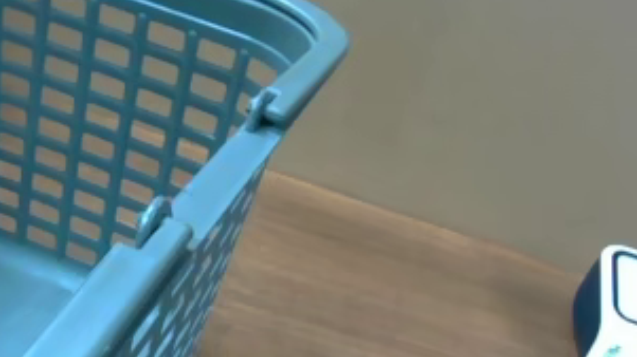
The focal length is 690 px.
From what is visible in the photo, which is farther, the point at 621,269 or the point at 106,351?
the point at 621,269

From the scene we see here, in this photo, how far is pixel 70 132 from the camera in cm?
48.4

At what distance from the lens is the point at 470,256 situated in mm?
767

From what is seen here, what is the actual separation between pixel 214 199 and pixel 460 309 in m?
0.51

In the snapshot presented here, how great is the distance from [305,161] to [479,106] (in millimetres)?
202

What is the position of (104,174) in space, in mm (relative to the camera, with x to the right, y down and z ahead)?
(-163, -3, 516)

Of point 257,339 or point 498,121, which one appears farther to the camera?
point 498,121

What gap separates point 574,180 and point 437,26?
8.84 inches

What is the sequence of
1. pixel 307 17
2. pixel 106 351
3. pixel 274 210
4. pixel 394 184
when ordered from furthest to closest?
pixel 394 184 > pixel 274 210 > pixel 307 17 > pixel 106 351

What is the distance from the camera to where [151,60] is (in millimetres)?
464

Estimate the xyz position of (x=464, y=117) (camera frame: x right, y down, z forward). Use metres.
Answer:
(0.153, -0.063, 0.752)

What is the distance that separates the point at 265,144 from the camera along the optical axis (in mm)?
262

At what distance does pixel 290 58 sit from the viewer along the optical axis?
39.9 centimetres

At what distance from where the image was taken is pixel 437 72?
0.74 meters

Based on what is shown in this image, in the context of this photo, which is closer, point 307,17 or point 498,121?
point 307,17

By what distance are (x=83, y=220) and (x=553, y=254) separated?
1.747 ft

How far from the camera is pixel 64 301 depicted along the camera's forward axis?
0.51 meters

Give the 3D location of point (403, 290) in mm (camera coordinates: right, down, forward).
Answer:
(82, 111, 677)

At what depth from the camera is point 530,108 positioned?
0.73 metres

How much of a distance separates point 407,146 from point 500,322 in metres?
0.22

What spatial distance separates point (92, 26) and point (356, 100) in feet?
1.20

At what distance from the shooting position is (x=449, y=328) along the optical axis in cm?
64.7

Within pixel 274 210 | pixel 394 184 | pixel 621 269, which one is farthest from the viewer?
pixel 394 184
